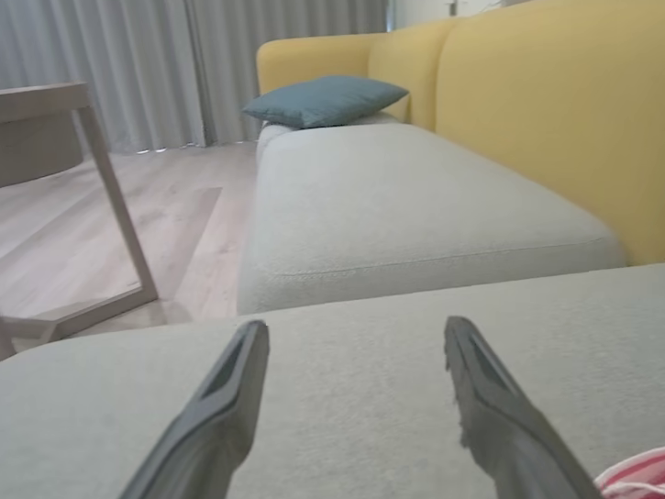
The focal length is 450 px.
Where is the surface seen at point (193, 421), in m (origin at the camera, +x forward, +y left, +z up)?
(0.072, 0.023, -0.028)

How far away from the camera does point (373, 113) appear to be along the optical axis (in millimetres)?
1736

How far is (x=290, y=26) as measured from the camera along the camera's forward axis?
3.444 m

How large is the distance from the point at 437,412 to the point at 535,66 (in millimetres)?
880

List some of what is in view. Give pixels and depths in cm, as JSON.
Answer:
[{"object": "blue pillow", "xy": [321, 101], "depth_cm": 164.7}]

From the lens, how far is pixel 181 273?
1416 mm

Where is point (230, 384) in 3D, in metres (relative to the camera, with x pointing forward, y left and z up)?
(0.080, 0.018, -0.024)

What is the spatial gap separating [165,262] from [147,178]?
1.412 m

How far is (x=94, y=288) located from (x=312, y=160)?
808mm

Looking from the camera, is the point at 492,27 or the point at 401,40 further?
the point at 401,40

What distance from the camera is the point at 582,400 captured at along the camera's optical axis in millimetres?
260

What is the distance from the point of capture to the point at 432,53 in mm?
1577

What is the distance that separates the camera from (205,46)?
3.437 m

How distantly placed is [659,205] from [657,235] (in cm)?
4.4

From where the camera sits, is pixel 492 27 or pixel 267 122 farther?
pixel 267 122

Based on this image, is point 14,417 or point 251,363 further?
point 14,417

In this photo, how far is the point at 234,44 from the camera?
3452mm

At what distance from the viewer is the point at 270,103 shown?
1769mm
